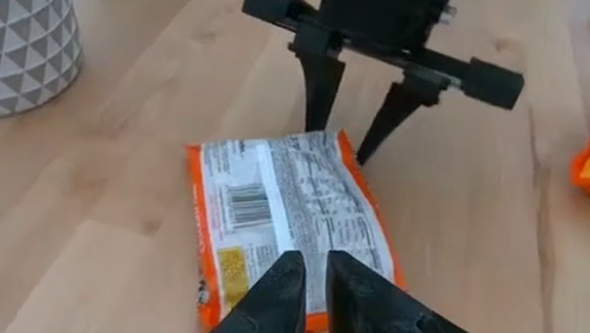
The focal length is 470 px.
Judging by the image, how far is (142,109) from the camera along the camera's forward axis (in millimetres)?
357

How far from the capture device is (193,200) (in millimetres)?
302

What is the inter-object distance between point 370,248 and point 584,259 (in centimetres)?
15.1

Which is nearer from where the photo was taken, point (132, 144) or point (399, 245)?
point (399, 245)

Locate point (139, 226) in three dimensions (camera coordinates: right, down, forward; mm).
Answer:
(-96, 37, 284)

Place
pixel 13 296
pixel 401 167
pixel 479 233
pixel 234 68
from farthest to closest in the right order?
pixel 234 68
pixel 401 167
pixel 479 233
pixel 13 296

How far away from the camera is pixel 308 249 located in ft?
0.827

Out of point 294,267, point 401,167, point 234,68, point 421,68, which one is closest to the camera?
point 294,267

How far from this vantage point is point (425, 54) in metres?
0.287

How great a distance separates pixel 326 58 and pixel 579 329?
0.219m

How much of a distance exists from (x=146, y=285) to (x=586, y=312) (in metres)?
0.256

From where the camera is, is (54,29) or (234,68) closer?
(54,29)

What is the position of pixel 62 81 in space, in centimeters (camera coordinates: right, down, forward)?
(-17.7, -6.4, 35.3)

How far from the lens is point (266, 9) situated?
31.2cm

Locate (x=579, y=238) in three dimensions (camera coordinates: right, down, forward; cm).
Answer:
(18.8, 4.8, 31.3)

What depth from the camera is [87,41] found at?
41.0 centimetres

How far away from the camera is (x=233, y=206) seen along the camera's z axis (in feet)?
0.865

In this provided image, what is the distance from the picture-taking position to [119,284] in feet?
0.840

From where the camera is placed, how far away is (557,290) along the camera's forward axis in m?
0.284

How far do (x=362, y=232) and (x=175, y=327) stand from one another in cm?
11.4

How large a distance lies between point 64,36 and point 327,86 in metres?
0.195

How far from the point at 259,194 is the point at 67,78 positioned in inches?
7.72
